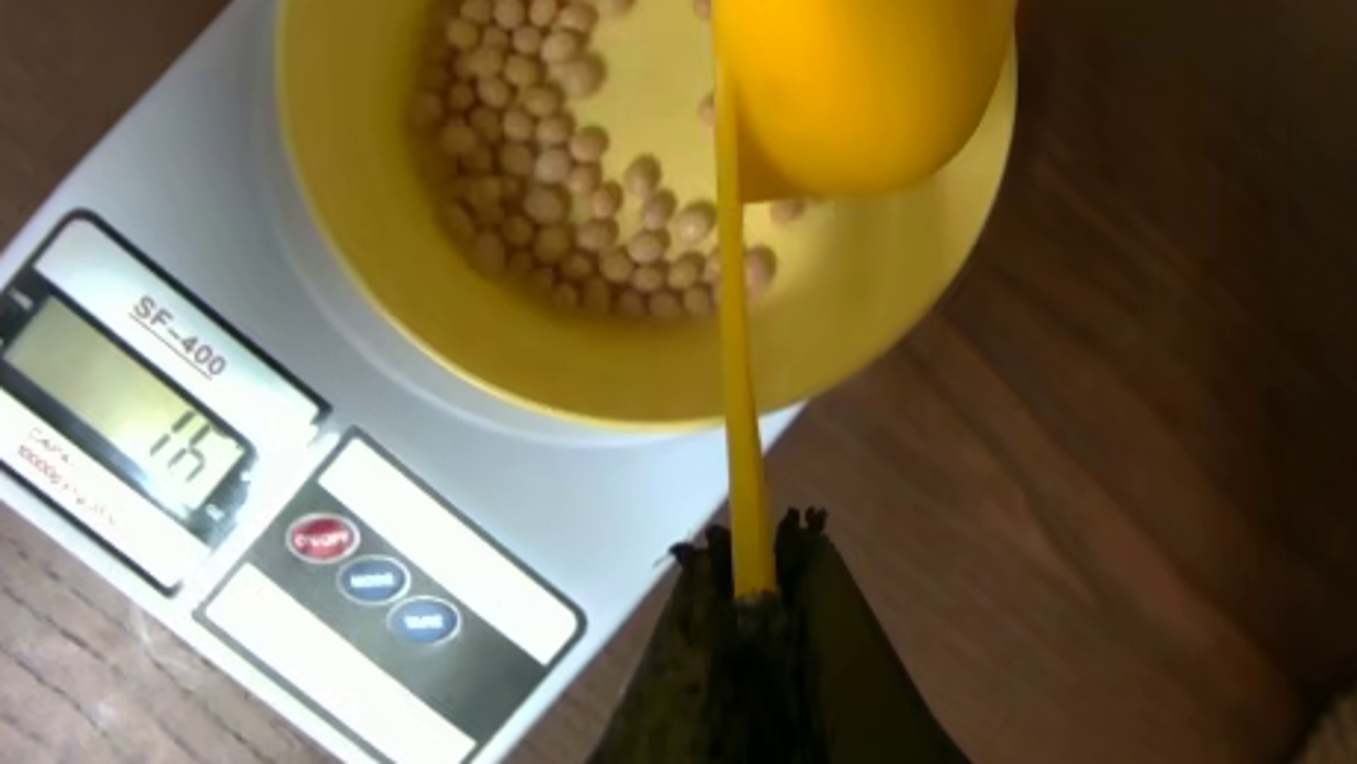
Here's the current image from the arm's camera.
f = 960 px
Was the camera aimed too far right to have the scale at pixel column 396, row 541 centred?
A. no B. yes

B.

Looking at a transparency of this image from the side where it reads correctly, is the display at pixel column 63, row 352 to the right or left?
A. right B. left

B.

